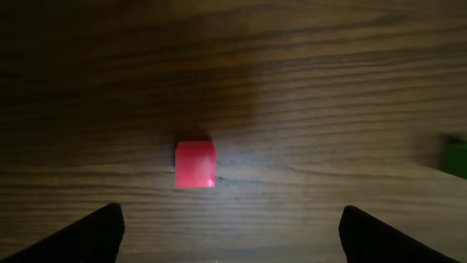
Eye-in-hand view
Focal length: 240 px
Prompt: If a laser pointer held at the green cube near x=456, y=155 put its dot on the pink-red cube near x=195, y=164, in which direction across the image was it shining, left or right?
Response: Left.

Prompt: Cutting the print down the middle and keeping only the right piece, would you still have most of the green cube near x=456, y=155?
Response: Yes.

